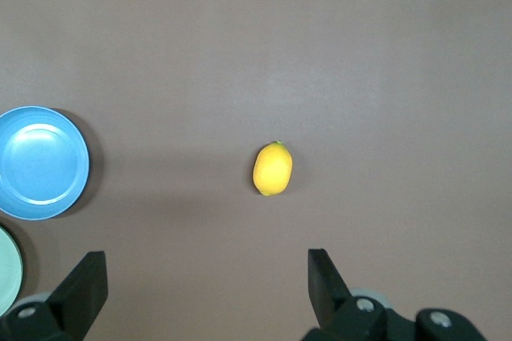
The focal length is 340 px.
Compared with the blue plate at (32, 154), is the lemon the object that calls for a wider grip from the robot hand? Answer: no
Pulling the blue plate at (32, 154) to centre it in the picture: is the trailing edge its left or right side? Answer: left
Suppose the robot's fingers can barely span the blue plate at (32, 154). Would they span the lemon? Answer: yes
